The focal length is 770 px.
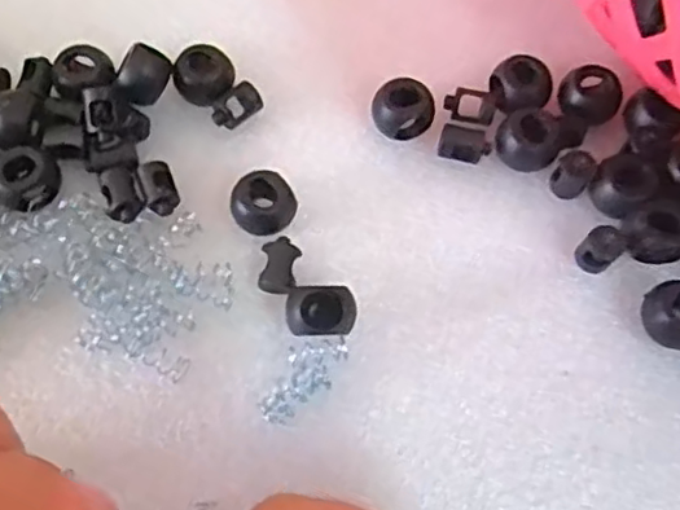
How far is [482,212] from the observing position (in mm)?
221

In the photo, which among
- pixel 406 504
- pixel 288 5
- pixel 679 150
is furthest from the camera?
pixel 288 5

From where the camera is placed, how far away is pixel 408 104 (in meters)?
0.224

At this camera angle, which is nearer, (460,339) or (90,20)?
(460,339)

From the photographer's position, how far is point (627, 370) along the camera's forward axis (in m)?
0.203

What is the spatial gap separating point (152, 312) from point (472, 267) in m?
0.087

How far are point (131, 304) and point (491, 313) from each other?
9.5 centimetres

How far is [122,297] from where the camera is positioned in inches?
7.92

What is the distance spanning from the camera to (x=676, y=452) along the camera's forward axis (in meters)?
0.195

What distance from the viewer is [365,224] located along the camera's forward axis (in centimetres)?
21.6

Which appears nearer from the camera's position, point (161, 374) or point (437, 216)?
point (161, 374)

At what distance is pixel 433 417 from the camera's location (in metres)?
0.196

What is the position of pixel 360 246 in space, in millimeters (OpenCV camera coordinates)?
(6, -2, 213)

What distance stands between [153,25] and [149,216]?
0.067 meters

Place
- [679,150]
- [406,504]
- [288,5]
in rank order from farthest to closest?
1. [288,5]
2. [679,150]
3. [406,504]

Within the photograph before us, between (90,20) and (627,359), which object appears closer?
(627,359)

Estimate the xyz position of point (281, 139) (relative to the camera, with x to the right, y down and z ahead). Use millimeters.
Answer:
(-17, -34, 228)

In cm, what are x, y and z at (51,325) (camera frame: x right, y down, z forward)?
(-7.5, 1.8, 19.9)

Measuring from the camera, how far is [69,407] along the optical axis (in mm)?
194

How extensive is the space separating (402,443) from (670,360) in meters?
0.075

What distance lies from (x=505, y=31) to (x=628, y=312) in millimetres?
95

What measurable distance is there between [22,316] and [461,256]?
11.8 centimetres

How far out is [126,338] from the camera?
19.9cm
